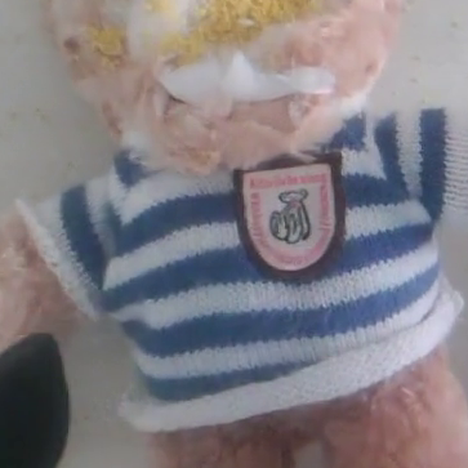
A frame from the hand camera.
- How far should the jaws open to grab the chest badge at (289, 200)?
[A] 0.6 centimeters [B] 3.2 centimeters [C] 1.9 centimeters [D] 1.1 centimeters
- [B] 3.2 centimeters
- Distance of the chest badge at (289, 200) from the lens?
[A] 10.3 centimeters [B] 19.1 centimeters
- [B] 19.1 centimeters
